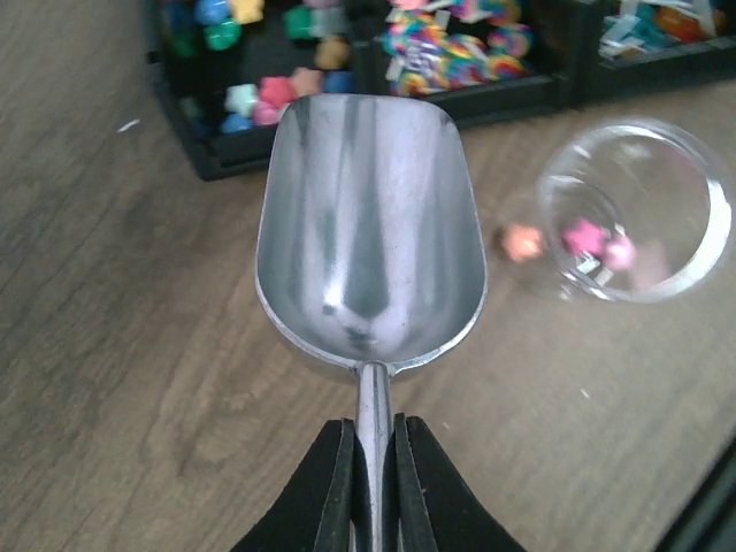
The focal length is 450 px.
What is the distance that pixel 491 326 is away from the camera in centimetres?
30.4

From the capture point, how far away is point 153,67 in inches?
9.70

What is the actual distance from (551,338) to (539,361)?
17 millimetres

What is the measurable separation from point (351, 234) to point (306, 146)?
0.033m

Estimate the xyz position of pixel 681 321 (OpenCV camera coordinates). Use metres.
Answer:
(0.205, 0.027, 0.295)

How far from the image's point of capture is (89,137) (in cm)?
33.1

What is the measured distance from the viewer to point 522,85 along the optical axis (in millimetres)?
266

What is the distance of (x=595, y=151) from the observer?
0.721 ft

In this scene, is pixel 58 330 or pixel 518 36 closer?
pixel 518 36

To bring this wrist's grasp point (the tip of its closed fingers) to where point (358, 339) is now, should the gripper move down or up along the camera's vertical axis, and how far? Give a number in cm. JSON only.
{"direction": "up", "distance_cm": 2.1}

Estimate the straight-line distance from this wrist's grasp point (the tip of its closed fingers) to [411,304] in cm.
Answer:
3.4

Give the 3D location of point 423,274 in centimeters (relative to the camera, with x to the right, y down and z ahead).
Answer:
(1.3, -0.1, 11.5)

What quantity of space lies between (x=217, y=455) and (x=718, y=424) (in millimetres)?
335

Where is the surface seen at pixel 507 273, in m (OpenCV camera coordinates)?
(0.091, -0.005, 0.305)

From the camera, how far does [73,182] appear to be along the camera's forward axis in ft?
1.084

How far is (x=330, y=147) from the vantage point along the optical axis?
0.133 meters

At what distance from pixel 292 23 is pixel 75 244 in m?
0.223

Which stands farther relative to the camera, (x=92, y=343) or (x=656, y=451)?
(x=92, y=343)

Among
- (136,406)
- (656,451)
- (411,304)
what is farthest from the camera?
(136,406)

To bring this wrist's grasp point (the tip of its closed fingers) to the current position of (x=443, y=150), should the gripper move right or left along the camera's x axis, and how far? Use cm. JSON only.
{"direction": "right", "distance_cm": 2.0}

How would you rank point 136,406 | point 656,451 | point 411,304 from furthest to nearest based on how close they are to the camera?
1. point 136,406
2. point 656,451
3. point 411,304

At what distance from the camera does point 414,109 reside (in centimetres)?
14.0

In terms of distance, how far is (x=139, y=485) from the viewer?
0.315m

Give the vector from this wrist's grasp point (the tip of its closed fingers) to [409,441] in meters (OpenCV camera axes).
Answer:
(0.006, -0.006, -0.016)

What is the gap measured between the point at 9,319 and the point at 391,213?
344 mm

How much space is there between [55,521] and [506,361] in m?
0.338

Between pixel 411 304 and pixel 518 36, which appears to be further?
pixel 518 36
